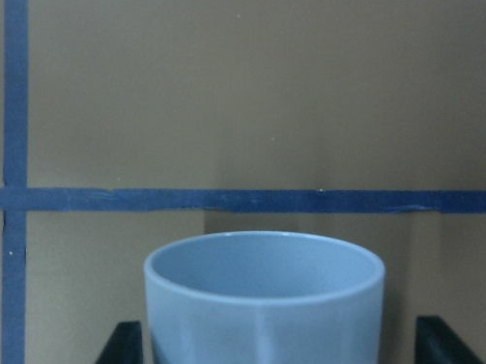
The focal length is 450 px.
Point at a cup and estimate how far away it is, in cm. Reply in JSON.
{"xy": [261, 313], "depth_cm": 12.3}
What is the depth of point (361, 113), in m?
0.196
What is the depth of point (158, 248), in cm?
19.3
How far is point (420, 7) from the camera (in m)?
0.197
